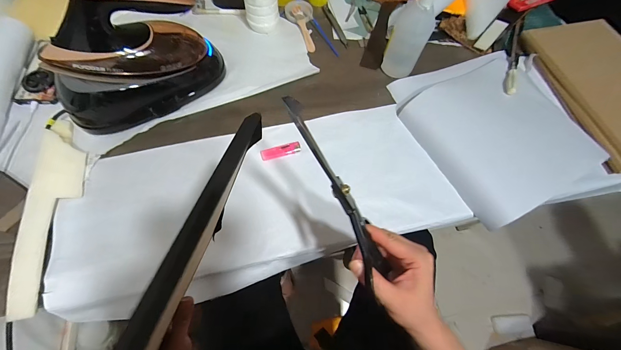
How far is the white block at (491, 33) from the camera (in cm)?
67.5
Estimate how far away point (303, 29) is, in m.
0.648
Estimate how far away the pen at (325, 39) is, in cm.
65.9
